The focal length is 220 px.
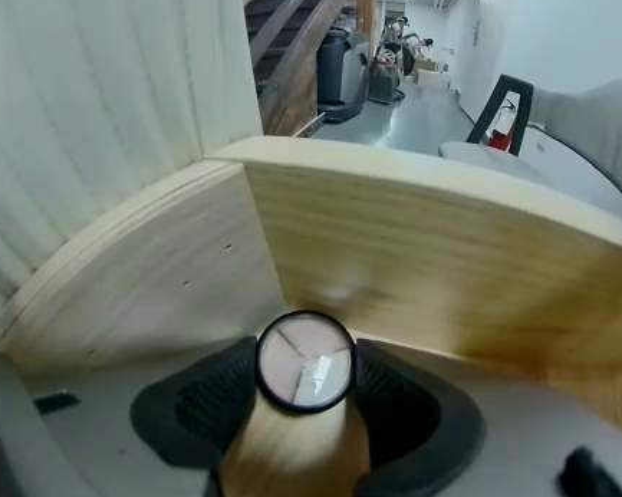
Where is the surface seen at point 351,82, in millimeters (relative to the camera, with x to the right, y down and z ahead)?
(329, -1322, 1441)

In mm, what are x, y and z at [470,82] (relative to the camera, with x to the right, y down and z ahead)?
(1967, -1981, 1851)

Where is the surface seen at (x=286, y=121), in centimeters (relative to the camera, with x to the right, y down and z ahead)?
(-14.0, -73.2, 112.2)

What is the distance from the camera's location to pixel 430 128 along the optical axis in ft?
5.481

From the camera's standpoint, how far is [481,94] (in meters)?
1.536

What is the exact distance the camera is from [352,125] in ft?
5.331

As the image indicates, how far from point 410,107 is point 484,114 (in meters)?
2.164

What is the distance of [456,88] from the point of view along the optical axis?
8.138 ft

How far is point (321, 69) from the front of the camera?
4.181ft

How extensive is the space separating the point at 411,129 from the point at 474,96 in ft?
3.796

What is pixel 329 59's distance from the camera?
1.216 m

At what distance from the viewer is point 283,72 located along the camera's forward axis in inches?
35.46

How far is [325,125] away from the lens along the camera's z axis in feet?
5.283

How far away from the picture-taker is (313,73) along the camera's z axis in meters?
1.174
